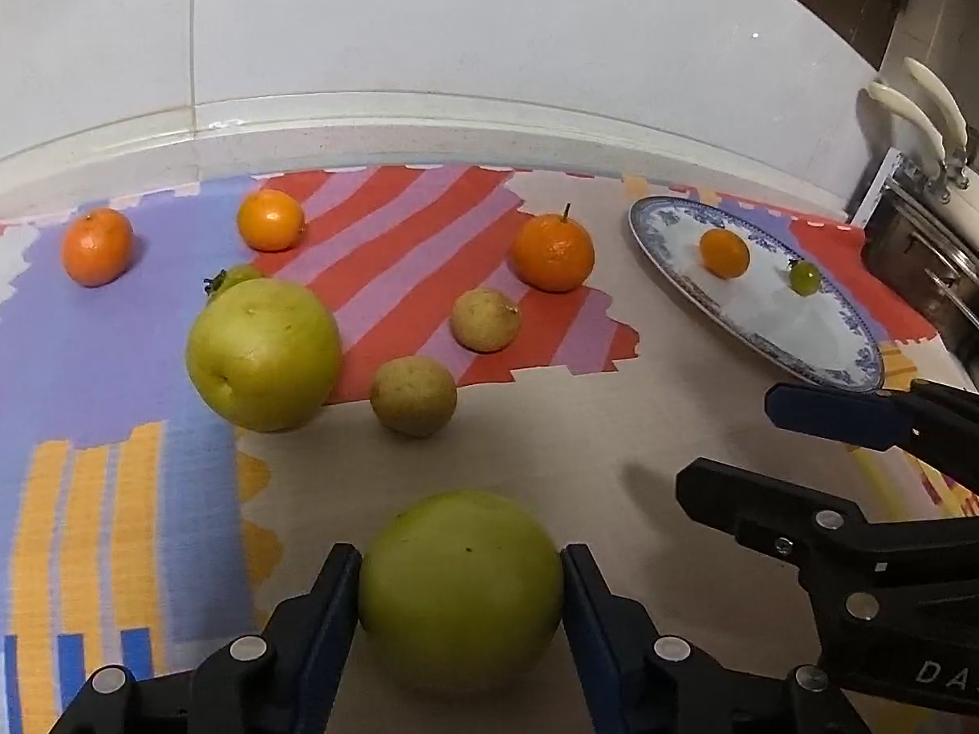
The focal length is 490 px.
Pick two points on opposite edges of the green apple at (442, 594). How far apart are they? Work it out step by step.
Actual size ≈ 4.1 cm
Endpoints: (359, 594), (562, 594)
Size in pixels = 562 − 359 = 203 px
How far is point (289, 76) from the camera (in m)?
0.229
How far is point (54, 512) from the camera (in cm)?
12.0
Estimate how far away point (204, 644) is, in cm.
11.0
